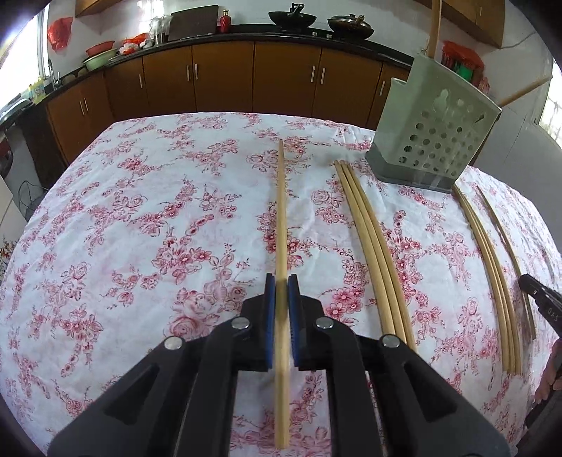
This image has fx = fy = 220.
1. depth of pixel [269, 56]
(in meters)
roughly 0.918 m
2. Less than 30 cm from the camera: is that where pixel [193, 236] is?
yes
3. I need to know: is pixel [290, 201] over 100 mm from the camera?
yes
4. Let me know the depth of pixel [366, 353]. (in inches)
roughly 2.5 in
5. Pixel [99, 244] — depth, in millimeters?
roughly 129 mm
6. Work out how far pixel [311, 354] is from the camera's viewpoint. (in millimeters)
roughly 62 mm
